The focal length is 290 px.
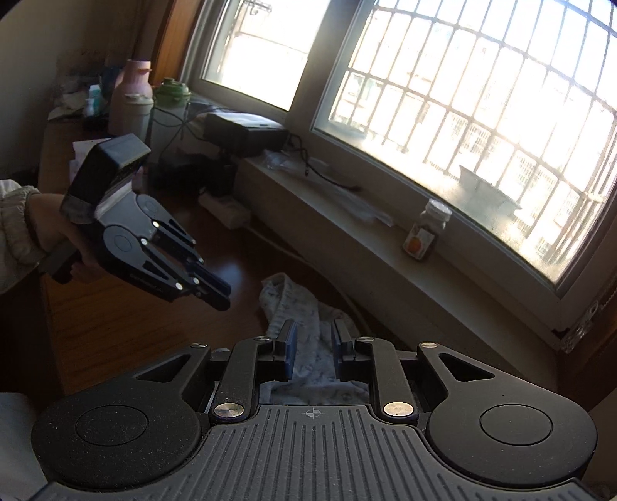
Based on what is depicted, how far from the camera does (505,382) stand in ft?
0.20

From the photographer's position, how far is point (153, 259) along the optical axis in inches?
9.30

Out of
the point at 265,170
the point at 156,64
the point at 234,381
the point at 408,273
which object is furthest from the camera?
the point at 156,64

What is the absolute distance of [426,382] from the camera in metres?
0.07

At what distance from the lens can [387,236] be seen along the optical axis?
0.43 metres

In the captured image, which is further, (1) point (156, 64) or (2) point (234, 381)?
(1) point (156, 64)

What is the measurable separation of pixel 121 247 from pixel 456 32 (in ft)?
1.91

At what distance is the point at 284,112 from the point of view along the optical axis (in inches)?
26.18

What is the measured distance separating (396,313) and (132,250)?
0.34 m

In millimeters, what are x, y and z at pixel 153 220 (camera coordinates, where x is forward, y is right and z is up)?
(271, -169, 41)

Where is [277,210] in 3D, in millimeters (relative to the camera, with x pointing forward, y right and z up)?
(513, -64, 87)

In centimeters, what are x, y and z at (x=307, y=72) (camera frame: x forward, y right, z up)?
(52.6, -1.3, 39.9)

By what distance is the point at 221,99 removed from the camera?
0.82 m

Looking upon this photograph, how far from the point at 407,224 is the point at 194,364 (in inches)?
17.80

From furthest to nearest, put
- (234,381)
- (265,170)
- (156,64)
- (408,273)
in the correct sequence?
(156,64) > (265,170) > (408,273) > (234,381)

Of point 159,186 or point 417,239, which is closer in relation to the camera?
point 417,239

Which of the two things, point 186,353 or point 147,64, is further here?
point 147,64

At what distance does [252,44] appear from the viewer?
2.269ft

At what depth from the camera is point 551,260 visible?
324 mm

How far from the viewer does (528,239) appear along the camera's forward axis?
350mm

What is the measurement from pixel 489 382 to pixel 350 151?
0.51 metres

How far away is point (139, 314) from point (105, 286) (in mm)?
69

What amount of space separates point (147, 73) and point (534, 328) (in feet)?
3.59
